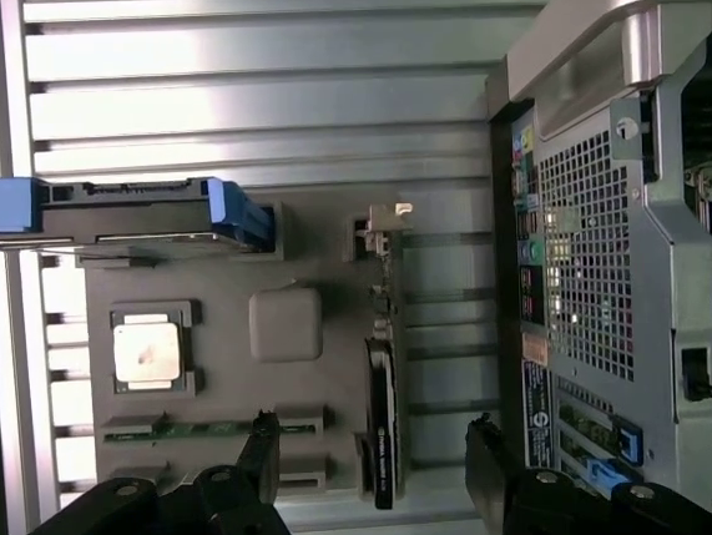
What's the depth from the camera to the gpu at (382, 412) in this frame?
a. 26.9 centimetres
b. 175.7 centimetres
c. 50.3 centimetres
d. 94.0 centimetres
a.

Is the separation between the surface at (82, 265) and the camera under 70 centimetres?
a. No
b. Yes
b.

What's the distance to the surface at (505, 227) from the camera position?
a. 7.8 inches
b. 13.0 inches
b.

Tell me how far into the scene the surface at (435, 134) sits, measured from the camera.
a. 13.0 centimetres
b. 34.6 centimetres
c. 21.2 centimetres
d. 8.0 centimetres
b.

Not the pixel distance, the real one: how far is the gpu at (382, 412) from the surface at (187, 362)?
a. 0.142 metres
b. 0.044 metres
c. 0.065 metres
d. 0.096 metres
a.

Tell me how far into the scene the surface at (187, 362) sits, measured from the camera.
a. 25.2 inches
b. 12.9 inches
b.

